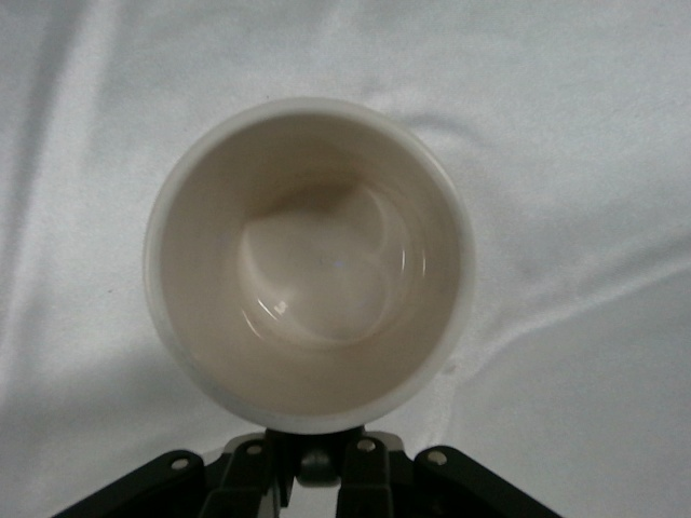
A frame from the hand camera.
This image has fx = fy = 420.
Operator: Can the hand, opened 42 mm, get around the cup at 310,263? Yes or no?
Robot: no
